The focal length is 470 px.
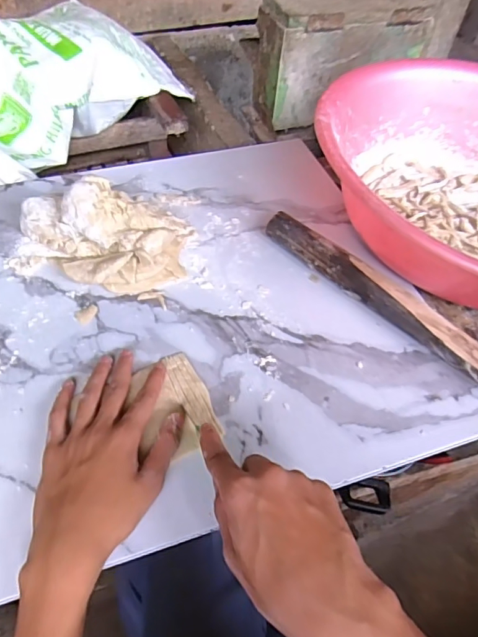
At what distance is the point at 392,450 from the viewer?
40.8 cm

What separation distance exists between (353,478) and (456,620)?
100.9 cm

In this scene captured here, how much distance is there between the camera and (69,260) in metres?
0.514

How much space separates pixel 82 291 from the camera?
503 millimetres

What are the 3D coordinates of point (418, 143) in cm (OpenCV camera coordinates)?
(26.3, -25.8, 68.7)

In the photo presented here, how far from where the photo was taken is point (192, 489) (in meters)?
0.380

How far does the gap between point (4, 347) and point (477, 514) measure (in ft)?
4.064

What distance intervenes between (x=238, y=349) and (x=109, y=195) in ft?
0.734

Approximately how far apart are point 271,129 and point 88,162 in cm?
51.5

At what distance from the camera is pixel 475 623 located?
1.111 meters

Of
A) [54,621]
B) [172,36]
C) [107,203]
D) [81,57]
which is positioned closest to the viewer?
[54,621]

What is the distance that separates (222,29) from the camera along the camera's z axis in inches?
62.71

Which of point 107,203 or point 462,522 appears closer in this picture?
point 107,203

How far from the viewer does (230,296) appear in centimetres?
50.9

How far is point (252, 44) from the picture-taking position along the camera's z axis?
3.471ft

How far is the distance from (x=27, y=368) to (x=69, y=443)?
0.109 m

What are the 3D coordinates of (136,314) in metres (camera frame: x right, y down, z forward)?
(-0.107, -0.004, 0.488)

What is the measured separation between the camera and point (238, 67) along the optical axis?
1660mm

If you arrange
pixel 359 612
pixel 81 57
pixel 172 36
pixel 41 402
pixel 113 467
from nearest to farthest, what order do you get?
pixel 359 612
pixel 113 467
pixel 41 402
pixel 81 57
pixel 172 36

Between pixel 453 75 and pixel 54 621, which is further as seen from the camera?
pixel 453 75

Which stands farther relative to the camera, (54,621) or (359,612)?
(54,621)

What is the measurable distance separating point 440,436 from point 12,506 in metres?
0.363

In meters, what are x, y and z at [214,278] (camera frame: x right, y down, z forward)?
(-0.028, -0.045, 0.524)
